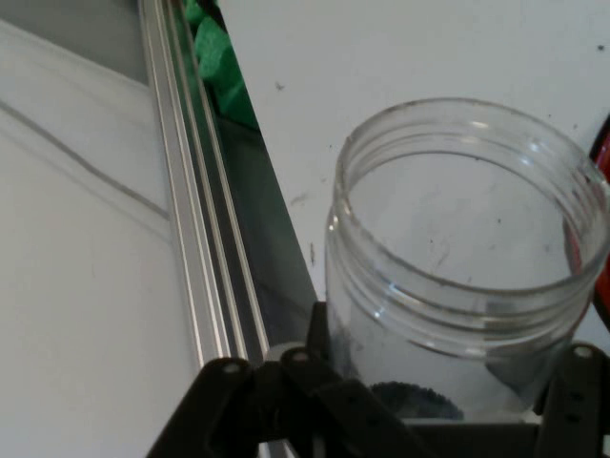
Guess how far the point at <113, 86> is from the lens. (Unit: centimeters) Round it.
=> 82 cm
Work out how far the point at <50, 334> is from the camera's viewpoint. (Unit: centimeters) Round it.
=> 52 cm
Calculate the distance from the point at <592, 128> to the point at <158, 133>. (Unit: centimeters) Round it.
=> 61 cm
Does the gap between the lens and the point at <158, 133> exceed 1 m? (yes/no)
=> no
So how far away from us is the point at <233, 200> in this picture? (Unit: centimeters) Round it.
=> 68 cm
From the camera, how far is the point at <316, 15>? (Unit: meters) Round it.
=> 0.53 m
